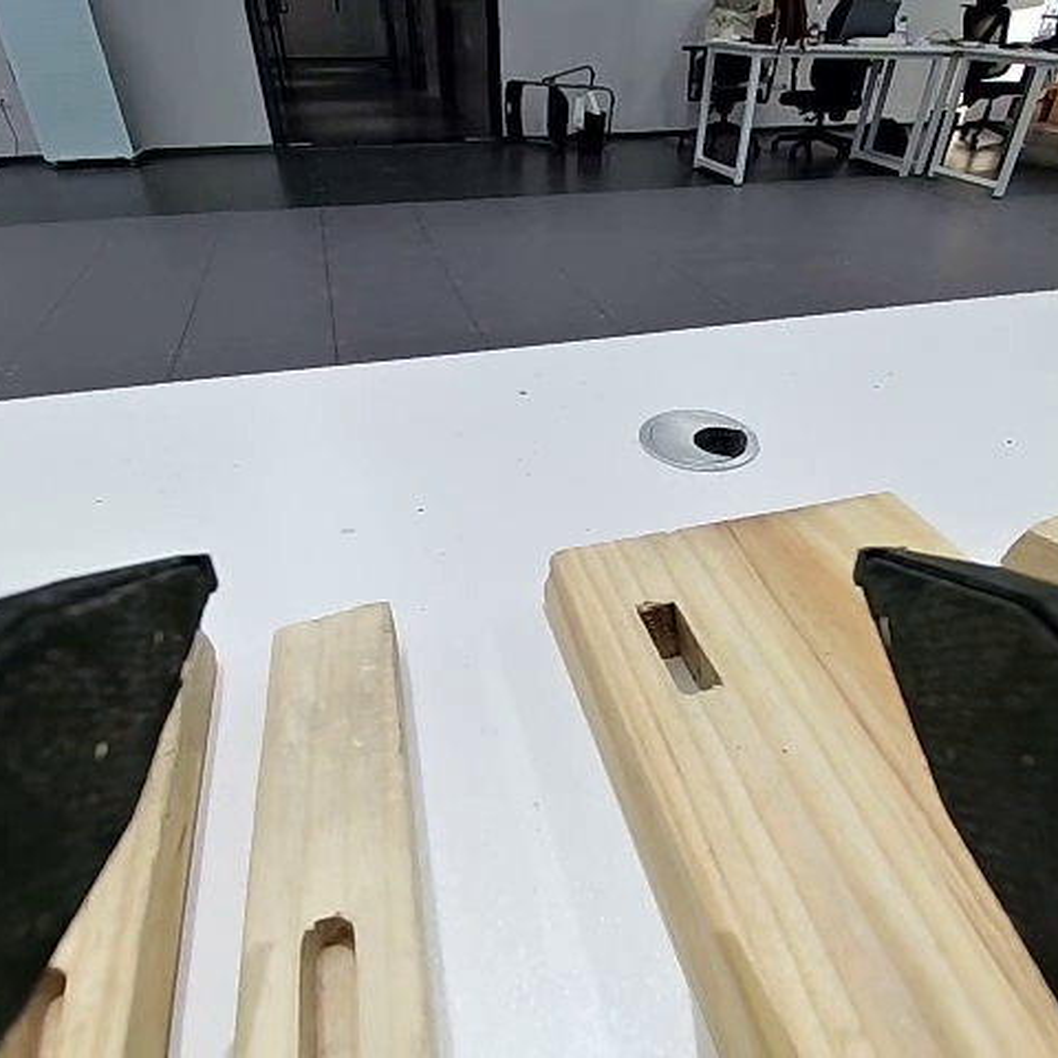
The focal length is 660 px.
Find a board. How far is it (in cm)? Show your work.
Pixel: (333, 975)
Edges: (254, 830), (415, 830)
Size in pixels = 415 − 254 = 161 px
Actual size ≈ 3.9 cm
Depth = focal length × actual size / size in pixels = 660 × 3.9 / 161 = 16.0 cm
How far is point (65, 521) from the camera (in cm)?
30.5
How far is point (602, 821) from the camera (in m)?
0.189
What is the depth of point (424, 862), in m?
0.177
